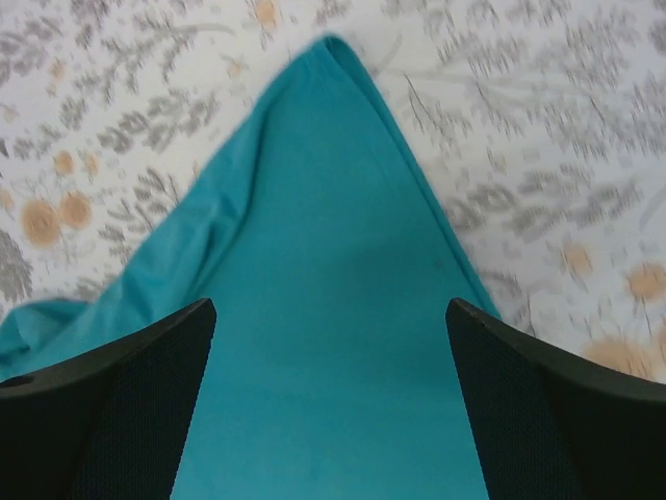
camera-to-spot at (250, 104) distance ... 27.1 cm
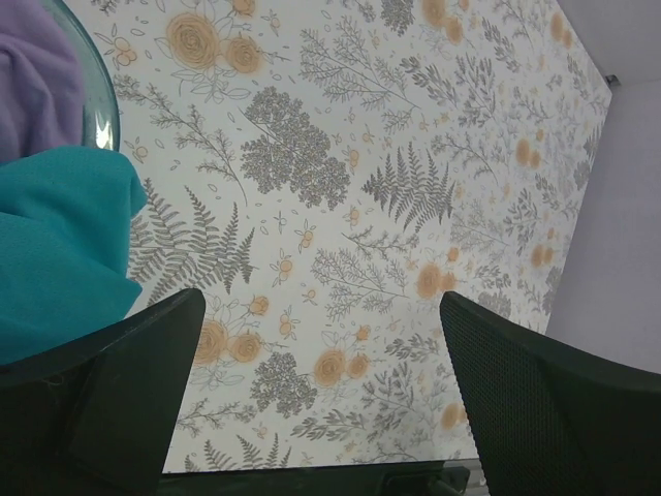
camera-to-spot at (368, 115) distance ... 41.2 cm
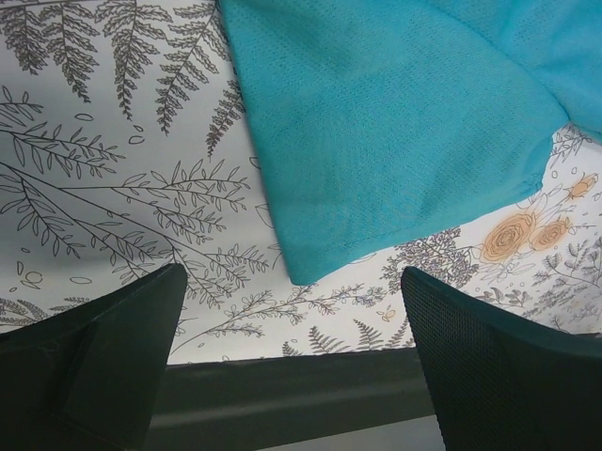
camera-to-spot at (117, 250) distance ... 15.1 cm
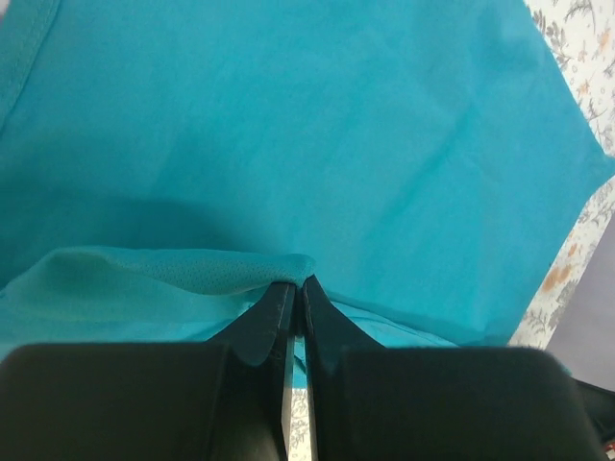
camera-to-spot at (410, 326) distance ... 35.8 cm
